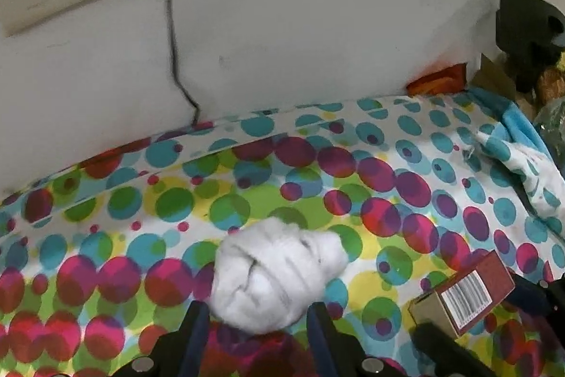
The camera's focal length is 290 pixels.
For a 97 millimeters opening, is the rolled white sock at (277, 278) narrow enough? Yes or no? Yes.
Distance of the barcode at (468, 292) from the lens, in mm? About 120 millimeters.
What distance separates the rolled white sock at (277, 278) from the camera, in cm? Looks like 12.2 centimeters.
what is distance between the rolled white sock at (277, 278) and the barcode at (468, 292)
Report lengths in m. About 0.101 meters, straight-line.
